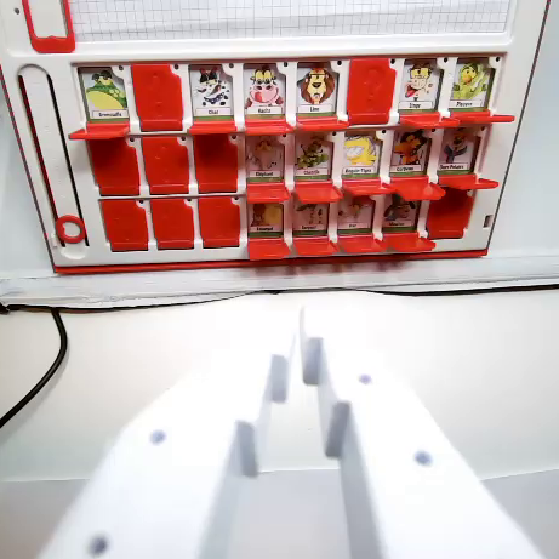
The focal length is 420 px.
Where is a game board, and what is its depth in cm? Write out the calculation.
Position in the image: (44, 146)
Edges: (17, 137), (515, 137)
Size in pixels = 515 - 17 = 498 px
Actual size ≈ 31.1 cm
Distance from the camera = focal length × actual size / size in pixels = 420 × 31.1 / 498 = 26.2 cm
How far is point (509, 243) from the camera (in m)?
0.32
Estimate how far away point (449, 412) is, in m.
0.28
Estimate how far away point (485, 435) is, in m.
0.28
